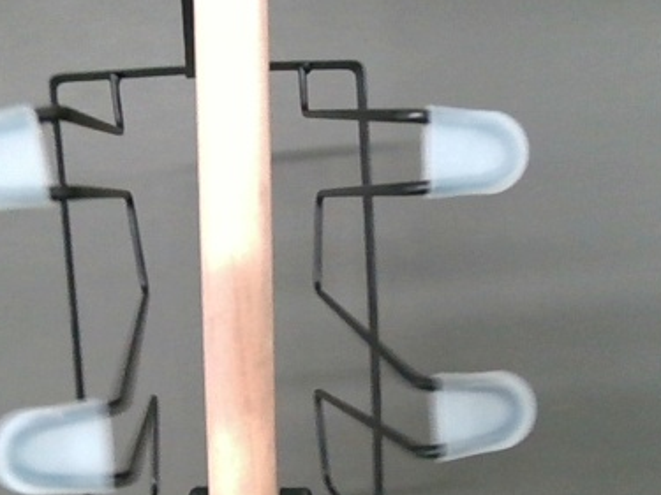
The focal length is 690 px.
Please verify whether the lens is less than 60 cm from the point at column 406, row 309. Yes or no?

Yes

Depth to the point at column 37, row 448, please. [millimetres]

146 mm

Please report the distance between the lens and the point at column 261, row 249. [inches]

5.1 in

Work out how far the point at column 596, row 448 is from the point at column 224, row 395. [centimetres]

44.1 cm

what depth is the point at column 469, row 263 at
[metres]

0.475 m

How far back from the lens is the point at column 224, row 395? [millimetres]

126 mm

